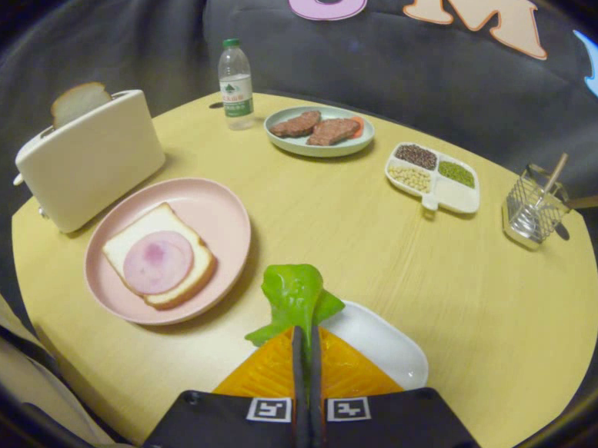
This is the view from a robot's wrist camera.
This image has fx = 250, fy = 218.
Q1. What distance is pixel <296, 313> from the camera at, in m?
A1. 0.146 metres

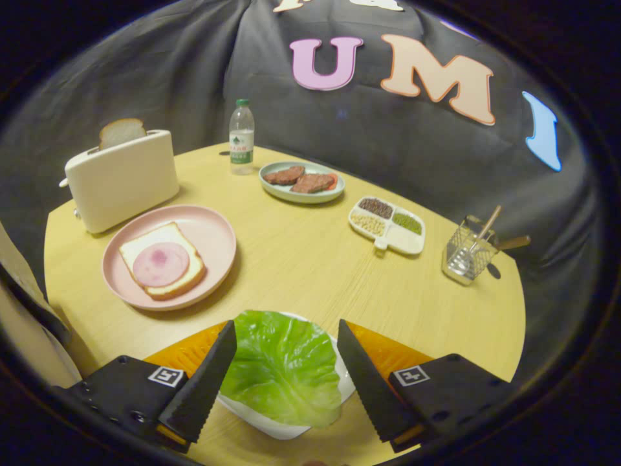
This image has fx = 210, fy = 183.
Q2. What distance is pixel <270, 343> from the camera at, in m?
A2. 0.175 metres

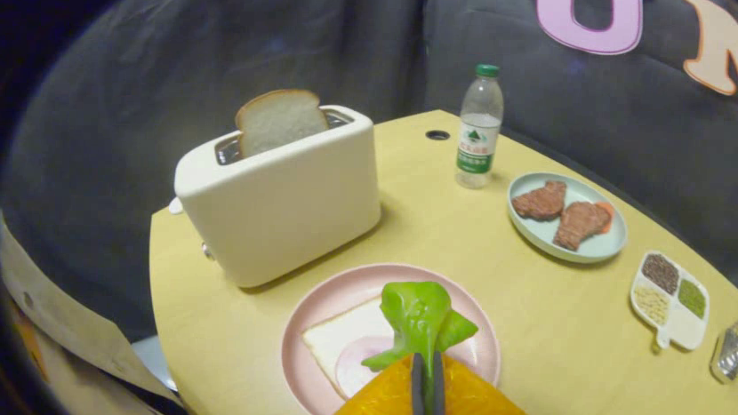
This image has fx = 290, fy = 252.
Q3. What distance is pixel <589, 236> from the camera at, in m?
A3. 0.341 metres

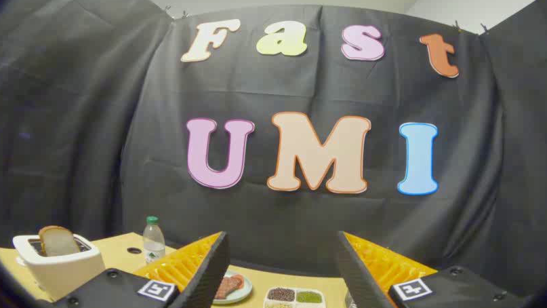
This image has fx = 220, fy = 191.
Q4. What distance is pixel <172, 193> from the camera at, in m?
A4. 0.889 metres

